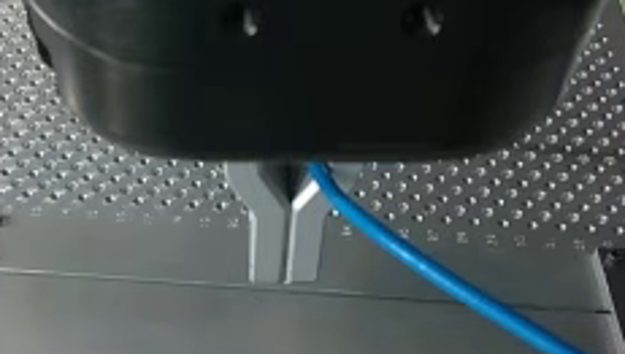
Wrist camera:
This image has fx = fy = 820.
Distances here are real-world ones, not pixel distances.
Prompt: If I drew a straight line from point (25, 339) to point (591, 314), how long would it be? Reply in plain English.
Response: About 36.2 cm, straight-line.

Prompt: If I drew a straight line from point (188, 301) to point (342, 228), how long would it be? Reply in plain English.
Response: About 12.5 cm, straight-line.

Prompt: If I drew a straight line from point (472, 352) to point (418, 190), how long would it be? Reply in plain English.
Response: About 13.8 cm, straight-line.

